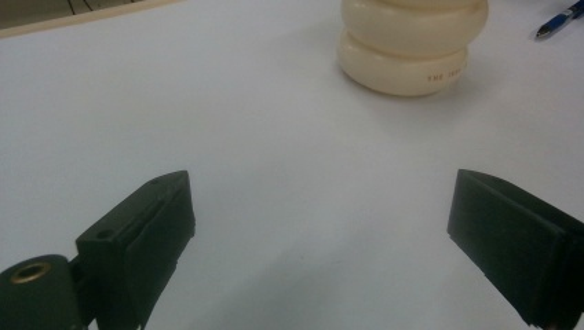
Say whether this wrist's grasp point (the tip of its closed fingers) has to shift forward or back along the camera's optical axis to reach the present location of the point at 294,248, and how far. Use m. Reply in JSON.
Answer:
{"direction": "forward", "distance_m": 0.034}

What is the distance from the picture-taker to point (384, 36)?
0.651ft

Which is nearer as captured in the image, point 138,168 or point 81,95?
point 138,168

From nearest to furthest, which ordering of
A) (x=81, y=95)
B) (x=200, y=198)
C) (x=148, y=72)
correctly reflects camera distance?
1. (x=200, y=198)
2. (x=81, y=95)
3. (x=148, y=72)

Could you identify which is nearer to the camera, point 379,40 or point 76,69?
point 379,40

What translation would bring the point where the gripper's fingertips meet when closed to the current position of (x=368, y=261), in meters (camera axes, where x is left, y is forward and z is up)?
(-0.027, 0.029, -0.039)

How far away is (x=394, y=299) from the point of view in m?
0.132

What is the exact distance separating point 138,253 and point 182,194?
0.023 metres

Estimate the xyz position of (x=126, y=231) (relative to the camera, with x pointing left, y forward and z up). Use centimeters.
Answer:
(3.5, 6.2, -1.4)

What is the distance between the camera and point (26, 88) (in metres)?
0.235

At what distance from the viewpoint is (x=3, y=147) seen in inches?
7.52

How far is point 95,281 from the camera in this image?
2.37 inches

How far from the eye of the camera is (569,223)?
0.063m

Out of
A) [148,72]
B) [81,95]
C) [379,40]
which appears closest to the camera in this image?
[379,40]

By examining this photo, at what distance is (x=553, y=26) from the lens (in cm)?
30.5

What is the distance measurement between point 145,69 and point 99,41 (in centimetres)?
8.0

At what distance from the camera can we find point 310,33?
0.307m

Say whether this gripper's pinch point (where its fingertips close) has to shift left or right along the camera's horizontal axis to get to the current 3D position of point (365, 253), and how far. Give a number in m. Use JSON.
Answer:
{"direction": "right", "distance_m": 0.026}

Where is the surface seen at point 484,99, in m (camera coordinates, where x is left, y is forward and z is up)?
(-0.150, 0.232, 0.051)

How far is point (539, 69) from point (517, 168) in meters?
0.143

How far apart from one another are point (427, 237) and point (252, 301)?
0.301 ft

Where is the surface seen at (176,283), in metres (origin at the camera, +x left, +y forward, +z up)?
(0.052, 0.135, -0.054)

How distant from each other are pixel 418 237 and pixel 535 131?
0.134 meters

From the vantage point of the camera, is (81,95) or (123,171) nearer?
(123,171)

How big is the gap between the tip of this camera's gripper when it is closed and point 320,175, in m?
0.066

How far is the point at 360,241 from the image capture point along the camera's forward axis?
150mm

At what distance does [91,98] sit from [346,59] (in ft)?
0.654
